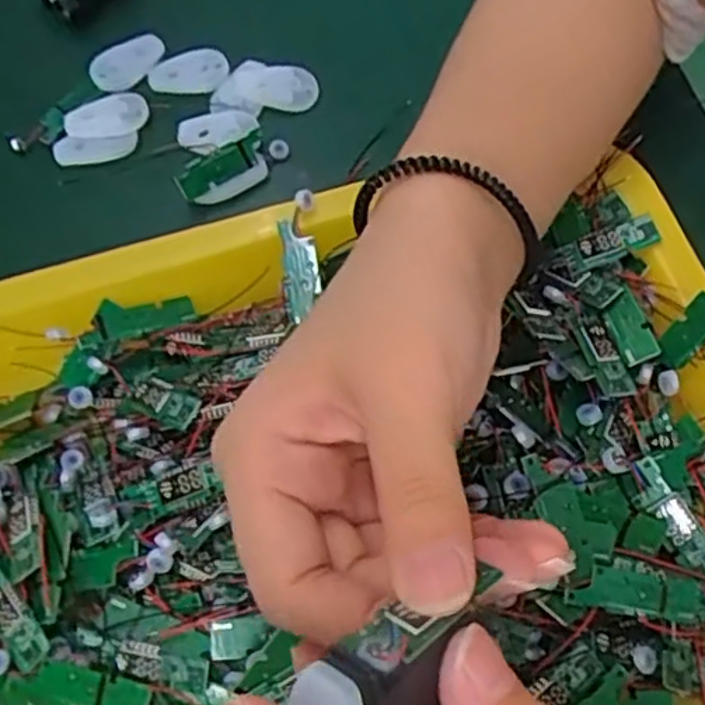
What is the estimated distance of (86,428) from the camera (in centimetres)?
29.7

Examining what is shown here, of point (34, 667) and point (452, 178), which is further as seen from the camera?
point (34, 667)

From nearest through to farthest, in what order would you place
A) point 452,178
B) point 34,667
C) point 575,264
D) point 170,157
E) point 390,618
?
point 390,618, point 452,178, point 34,667, point 575,264, point 170,157

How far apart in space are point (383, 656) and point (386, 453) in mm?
42

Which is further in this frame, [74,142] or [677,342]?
[74,142]

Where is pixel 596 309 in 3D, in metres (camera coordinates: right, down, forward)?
(0.086, -0.015, 0.285)

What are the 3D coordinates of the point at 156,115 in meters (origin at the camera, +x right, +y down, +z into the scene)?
(-0.086, -0.104, 0.375)

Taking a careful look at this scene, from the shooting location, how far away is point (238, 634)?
25.2 cm

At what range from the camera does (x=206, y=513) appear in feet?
0.887

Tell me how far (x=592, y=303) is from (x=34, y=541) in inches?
8.01

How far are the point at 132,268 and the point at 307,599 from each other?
171mm

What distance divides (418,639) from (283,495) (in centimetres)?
4.6

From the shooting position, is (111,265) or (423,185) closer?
(423,185)

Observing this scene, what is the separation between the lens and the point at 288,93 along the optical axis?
0.374 m

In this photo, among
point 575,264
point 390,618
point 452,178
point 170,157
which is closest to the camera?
point 390,618

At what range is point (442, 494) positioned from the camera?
0.541 ft

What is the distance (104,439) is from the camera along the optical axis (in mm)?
296

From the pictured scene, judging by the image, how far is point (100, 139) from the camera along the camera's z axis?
36.7 centimetres

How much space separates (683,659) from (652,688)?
14 mm

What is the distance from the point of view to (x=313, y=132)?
0.371m

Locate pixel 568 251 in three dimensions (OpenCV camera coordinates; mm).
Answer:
(78, -36, 294)

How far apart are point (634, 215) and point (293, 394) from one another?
0.171m

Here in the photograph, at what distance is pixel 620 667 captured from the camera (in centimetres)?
23.4
